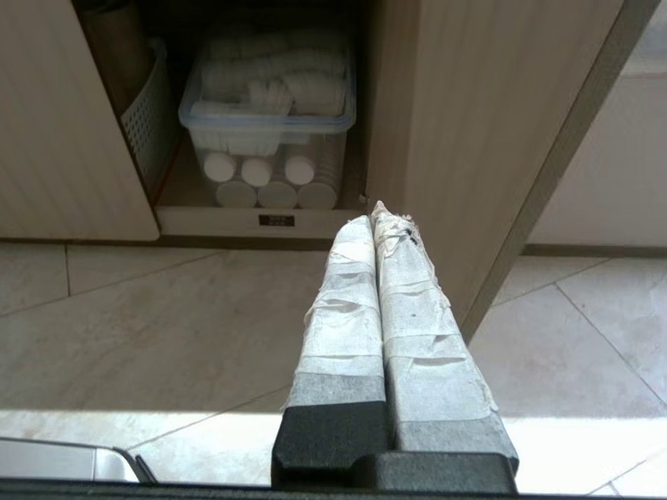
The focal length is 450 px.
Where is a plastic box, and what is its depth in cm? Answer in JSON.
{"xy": [268, 155], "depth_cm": 82.7}
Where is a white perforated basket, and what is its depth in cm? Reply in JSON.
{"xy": [151, 123], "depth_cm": 90.3}
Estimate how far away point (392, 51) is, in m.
0.577
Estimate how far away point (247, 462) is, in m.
0.694
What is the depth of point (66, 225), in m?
0.873
